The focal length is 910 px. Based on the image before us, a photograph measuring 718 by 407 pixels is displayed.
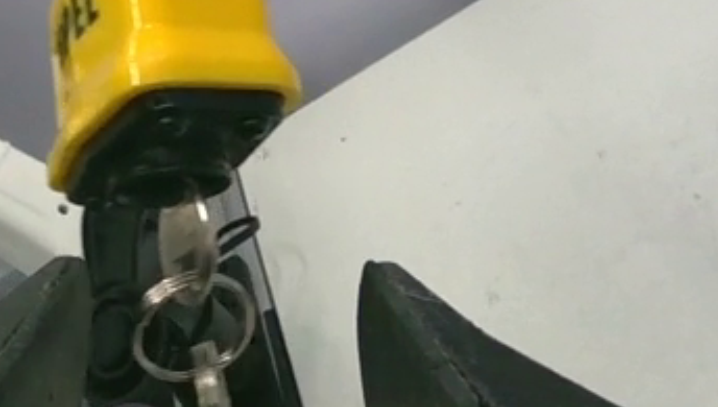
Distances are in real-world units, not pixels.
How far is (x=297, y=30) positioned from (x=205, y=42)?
27.58 inches

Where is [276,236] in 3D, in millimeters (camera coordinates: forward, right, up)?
(703, -66, -25)

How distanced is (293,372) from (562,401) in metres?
0.530

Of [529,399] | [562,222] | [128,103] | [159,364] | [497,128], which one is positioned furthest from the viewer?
[497,128]

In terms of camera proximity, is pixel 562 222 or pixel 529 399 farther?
pixel 562 222

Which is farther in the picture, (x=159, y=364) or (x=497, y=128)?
(x=497, y=128)

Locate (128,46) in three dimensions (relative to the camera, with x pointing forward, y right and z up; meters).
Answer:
(0.116, -0.030, 0.021)

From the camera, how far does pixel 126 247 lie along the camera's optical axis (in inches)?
20.19

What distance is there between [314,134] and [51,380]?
0.660 meters

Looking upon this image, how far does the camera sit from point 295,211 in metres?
0.712

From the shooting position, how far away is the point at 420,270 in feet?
2.029

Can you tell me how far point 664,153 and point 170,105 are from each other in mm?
517

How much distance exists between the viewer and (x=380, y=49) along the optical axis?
2.759 ft

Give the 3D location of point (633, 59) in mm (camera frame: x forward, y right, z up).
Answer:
(652, 187, 100)

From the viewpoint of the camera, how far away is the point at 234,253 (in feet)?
2.336

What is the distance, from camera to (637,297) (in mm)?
533

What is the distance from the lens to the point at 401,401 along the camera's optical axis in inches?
4.27

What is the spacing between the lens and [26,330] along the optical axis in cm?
10.3

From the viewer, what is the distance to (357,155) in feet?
2.365

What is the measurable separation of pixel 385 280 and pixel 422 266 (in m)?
0.487

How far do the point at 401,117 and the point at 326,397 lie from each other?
244 mm

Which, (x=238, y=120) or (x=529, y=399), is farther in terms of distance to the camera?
(x=238, y=120)

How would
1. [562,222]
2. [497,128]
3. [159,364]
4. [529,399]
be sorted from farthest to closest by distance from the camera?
[497,128] → [562,222] → [159,364] → [529,399]
